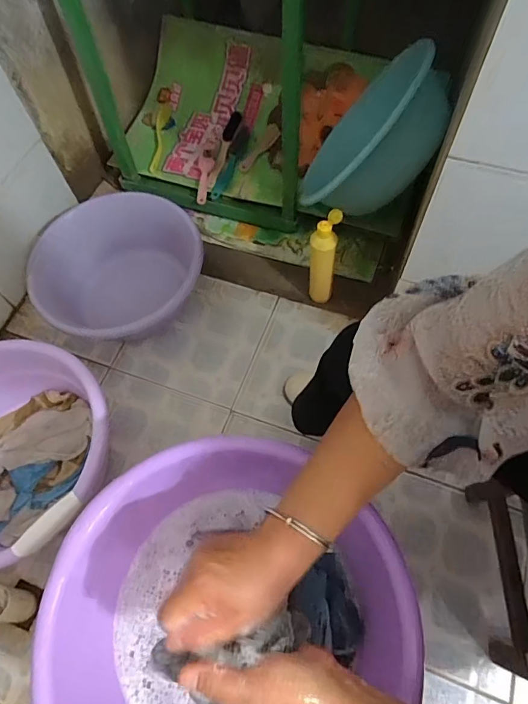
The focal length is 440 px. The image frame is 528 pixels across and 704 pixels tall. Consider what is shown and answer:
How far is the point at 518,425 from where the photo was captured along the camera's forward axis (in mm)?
313

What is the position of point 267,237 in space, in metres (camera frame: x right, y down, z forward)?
(0.008, -0.284, 1.098)

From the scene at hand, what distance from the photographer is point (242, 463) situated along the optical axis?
529 millimetres

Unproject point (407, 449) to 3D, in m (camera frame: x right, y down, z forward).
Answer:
(0.118, 0.080, 0.364)

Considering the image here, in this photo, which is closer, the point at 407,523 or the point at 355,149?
the point at 407,523

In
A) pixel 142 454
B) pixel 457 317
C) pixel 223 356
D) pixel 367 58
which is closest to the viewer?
pixel 457 317

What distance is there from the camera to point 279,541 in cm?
36.5

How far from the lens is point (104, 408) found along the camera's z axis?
766mm

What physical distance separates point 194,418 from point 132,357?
0.665ft

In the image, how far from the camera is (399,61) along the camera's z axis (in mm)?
920

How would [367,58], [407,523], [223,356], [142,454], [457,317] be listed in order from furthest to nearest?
[367,58]
[223,356]
[142,454]
[407,523]
[457,317]

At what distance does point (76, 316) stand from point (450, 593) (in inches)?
36.68

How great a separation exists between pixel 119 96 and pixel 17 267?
23.08 inches

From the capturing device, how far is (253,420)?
922 millimetres

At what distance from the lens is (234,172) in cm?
114.4

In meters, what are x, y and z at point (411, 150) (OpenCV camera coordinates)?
(0.289, -0.395, 0.870)

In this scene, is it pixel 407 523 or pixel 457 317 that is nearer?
pixel 457 317

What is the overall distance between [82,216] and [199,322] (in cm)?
34.5

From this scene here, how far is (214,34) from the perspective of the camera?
1.165 metres

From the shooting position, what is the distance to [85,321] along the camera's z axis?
1.026 meters

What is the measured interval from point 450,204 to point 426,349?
0.326m

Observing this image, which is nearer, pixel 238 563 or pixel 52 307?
pixel 238 563

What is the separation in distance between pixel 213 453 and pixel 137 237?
651 mm
